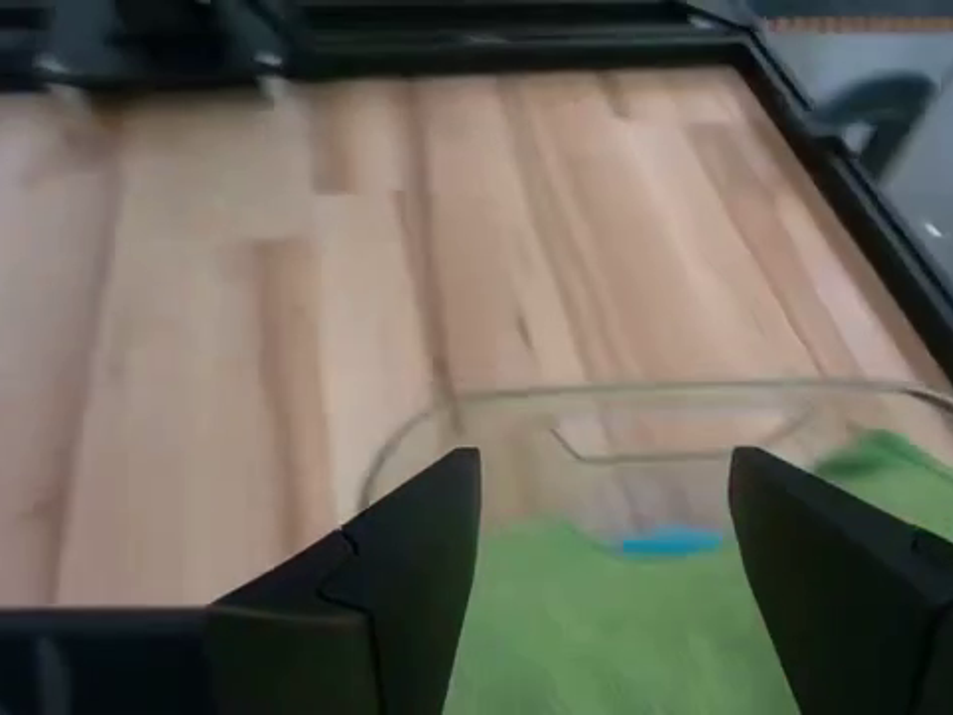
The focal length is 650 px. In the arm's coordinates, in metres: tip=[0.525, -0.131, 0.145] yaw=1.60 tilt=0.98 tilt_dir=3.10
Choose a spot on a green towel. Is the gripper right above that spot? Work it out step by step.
Green towel: at (580, 646)
Where the gripper would land: (551, 623)
Error right in the picture ≈ 0.009 m
Error up in the picture ≈ -0.006 m
Picture right, in the arm's axes = (cos(yaw), sin(yaw)) = (cos(1.60), sin(1.60)) = (-0.029, 1.000)
Picture up, in the arm's axes = (-sin(yaw), cos(yaw)) = (-1.000, -0.029)
Move = error right × picture right + error up × picture up = 0.009 × (-0.029, 1.000) + (-0.006) × (-1.000, -0.029) = (0.006, 0.009) m
Target = tip + move = (0.525, -0.131) + (0.006, 0.009) = (0.531, -0.122) m
Distance to move = √(0.006² + 0.009²) = 0.011 m
Lined up (within 0.02 m)? 0.011 < 0.02, so yes
